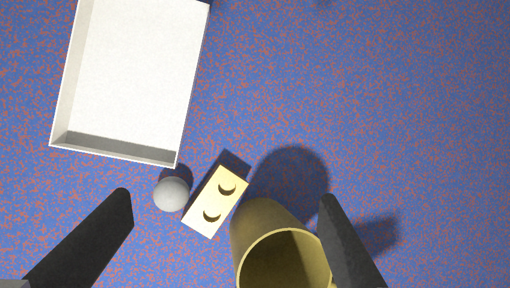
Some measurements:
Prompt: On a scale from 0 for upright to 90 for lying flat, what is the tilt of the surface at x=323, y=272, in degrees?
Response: 1°.

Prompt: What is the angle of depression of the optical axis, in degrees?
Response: 79°.

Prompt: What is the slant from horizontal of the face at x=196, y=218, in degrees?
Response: 0°.

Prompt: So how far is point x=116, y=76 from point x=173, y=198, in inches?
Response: 6 inches.

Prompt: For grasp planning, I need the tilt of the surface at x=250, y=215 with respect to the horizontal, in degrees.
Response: 88°.

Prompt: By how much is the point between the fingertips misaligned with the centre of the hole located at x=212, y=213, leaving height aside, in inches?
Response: 3 inches.

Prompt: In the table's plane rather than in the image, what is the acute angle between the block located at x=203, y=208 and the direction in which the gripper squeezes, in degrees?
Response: 57°.

